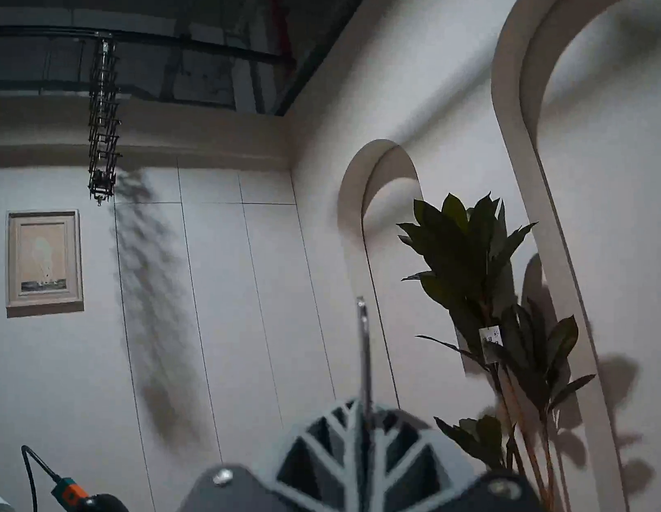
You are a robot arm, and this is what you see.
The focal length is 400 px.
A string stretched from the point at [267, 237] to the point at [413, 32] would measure 1.58 m.
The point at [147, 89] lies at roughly 4.20 m from the camera.
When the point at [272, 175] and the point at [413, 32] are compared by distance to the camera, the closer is the point at [413, 32].
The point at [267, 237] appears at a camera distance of 2.82 m.
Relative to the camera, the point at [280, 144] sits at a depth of 3.12 m.
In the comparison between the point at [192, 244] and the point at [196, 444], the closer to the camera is the point at [196, 444].
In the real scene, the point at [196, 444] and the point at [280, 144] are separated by 2.18 m, point to point.
